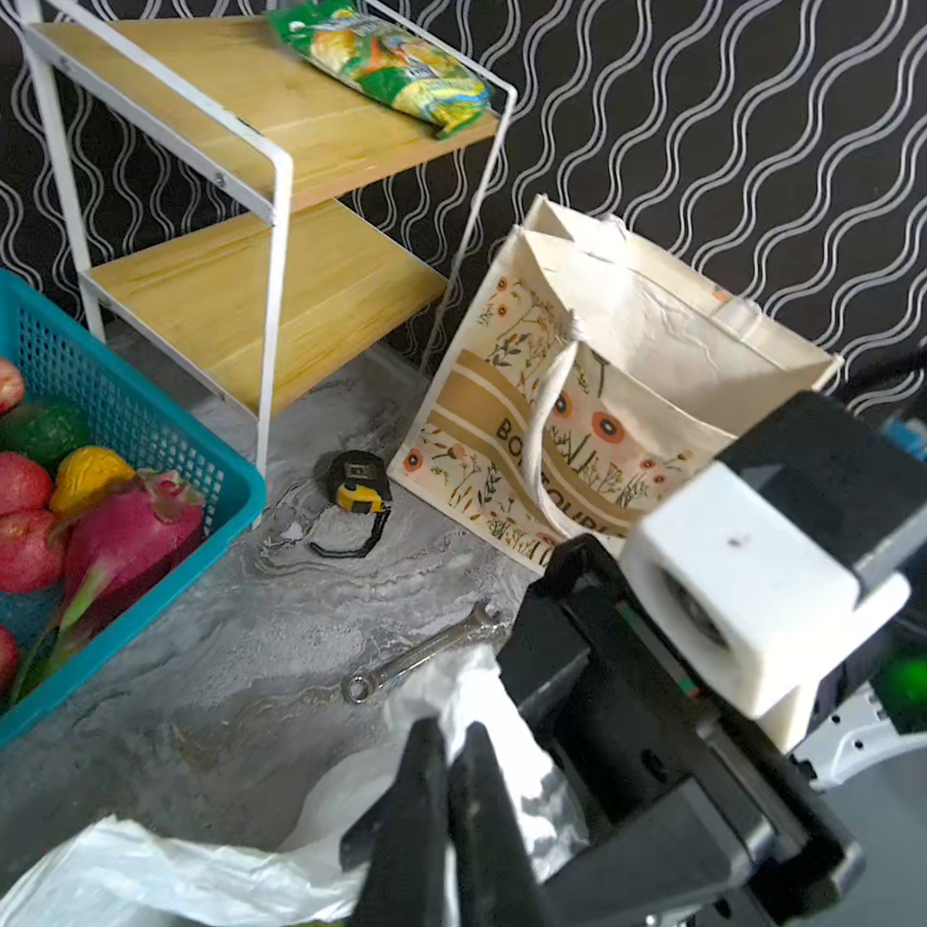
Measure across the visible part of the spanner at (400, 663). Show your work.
Physical size: about 16.4 cm
Edges: (343, 695), (490, 614)
Apparent size = sqrt((490 - 343)^2 + (695 - 614)^2) = 168 px
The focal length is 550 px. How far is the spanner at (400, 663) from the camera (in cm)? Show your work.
Distance from the camera = focal length * physical size / apparent size = 550 * 16.4 / 168 = 53.7 cm
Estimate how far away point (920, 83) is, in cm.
42.0
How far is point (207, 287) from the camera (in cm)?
49.5
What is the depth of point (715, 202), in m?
0.531
